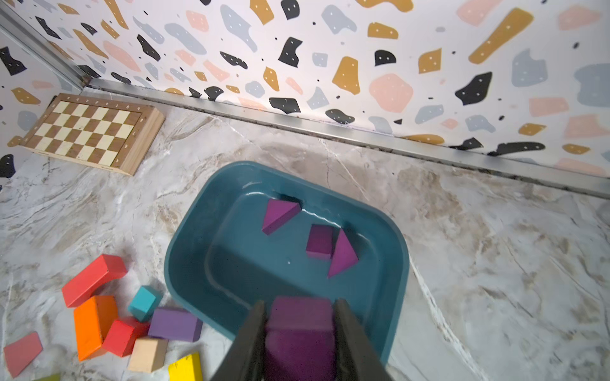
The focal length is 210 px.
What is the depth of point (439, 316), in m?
0.24
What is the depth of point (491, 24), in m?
0.20
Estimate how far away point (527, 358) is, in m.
0.22
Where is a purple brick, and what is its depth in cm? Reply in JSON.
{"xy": [174, 324], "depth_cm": 26.1}
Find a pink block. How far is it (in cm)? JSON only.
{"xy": [344, 257], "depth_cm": 24.6}
